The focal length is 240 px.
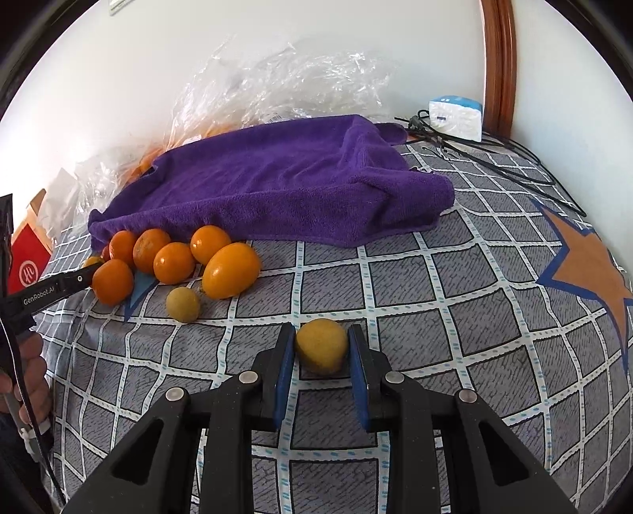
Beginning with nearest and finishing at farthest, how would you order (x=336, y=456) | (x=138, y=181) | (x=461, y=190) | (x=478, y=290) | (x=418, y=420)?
(x=418, y=420)
(x=336, y=456)
(x=478, y=290)
(x=461, y=190)
(x=138, y=181)

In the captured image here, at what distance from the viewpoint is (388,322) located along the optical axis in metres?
0.13

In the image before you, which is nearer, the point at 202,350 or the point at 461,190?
the point at 202,350

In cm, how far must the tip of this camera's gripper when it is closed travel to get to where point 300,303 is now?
2.5

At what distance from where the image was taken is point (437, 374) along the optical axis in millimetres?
101

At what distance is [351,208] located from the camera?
153 mm

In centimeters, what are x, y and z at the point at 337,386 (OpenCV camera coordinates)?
(0.8, 5.6, 10.8)

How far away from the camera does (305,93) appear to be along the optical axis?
1.112 ft

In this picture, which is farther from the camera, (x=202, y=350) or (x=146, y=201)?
(x=146, y=201)

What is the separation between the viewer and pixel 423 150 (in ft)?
0.85

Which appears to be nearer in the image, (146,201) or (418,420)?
(418,420)

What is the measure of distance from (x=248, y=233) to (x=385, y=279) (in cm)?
10.9

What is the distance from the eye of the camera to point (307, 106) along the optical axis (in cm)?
33.4

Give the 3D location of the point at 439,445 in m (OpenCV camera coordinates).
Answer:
(0.054, 0.081, 0.080)

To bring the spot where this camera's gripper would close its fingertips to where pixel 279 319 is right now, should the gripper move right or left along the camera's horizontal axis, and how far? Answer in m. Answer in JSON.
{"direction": "left", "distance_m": 0.025}

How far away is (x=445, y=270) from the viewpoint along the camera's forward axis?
0.455ft

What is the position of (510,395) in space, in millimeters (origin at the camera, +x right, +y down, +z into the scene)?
(91, 60, 79)

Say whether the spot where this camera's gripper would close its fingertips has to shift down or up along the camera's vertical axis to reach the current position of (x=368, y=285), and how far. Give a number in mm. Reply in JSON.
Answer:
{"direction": "up", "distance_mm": 27}

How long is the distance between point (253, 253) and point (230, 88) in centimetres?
40.7

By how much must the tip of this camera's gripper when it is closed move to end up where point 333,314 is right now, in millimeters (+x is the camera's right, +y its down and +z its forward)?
(6, -11, 6)

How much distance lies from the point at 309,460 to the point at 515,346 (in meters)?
0.12

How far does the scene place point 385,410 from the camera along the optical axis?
0.06 m

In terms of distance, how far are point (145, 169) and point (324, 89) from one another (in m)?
0.39

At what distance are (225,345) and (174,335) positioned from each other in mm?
42

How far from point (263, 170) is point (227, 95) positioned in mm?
269

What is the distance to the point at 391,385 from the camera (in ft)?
0.23

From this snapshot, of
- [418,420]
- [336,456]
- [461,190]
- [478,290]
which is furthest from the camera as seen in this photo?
[461,190]
